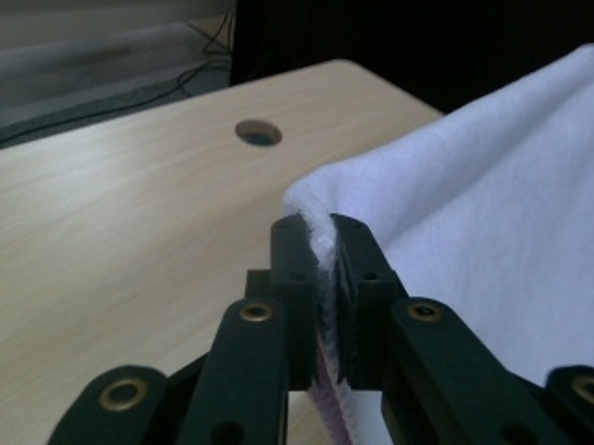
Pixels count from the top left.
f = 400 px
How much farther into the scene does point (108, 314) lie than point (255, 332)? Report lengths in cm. 17.7
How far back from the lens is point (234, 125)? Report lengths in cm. 41.6
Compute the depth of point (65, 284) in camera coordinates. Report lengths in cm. 24.9
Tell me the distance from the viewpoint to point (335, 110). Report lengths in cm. 48.2
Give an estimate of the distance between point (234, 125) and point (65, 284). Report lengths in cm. 23.4
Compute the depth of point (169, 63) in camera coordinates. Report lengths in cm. 177.1
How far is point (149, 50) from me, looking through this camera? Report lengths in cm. 178.8
